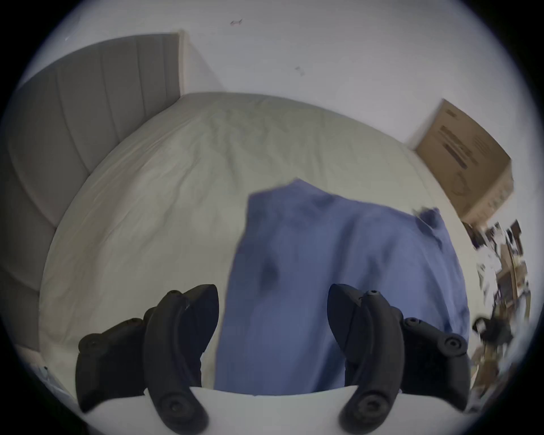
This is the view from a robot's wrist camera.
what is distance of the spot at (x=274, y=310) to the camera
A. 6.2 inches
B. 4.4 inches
A.
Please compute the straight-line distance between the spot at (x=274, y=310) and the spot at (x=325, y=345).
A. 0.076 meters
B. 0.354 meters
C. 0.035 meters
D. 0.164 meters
A.
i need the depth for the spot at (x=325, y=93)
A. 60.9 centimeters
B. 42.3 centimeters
A.
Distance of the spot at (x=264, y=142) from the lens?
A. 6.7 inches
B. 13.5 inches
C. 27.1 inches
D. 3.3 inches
B.
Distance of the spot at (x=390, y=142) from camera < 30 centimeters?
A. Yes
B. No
B.
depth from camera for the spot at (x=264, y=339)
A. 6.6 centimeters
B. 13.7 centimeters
B.
